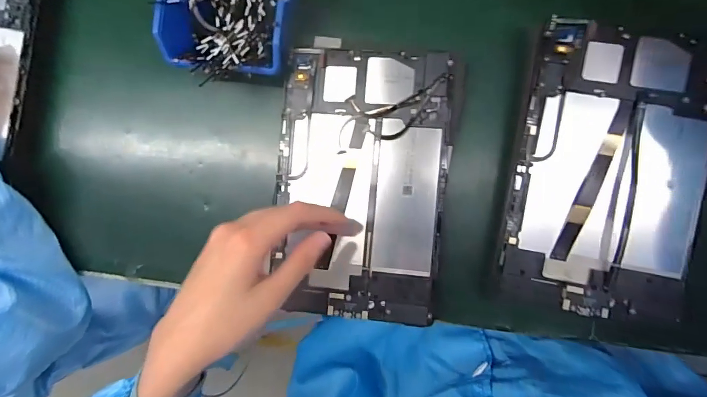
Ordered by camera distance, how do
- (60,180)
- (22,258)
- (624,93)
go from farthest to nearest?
(60,180)
(22,258)
(624,93)

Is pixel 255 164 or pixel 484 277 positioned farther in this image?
pixel 255 164

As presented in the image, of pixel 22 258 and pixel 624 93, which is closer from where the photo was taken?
pixel 624 93

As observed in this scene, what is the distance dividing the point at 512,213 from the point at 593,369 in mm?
133

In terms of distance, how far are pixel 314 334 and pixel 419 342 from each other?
12.4cm

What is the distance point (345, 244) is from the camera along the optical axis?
0.35 metres

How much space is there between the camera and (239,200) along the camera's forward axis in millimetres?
382

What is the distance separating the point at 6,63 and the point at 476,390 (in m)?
0.54

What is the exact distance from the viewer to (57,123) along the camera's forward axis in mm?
404

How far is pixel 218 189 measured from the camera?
38.6 cm

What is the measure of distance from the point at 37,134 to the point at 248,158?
227 millimetres

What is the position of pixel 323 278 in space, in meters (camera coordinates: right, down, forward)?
(-0.027, 0.073, 0.349)

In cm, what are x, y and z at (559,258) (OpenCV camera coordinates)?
(17.5, 5.1, 32.5)

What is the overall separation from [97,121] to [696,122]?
56.2 cm

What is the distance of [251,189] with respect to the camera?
0.38 metres

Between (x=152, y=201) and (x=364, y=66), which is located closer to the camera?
(x=364, y=66)

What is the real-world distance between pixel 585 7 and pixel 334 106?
0.830ft

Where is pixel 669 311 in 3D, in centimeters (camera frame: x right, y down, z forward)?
(26.0, 9.3, 31.4)

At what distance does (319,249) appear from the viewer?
0.25 metres

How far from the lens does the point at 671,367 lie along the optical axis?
381 millimetres

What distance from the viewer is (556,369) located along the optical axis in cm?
31.7

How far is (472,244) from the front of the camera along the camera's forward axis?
35.5cm

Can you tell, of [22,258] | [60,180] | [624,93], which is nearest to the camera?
[624,93]
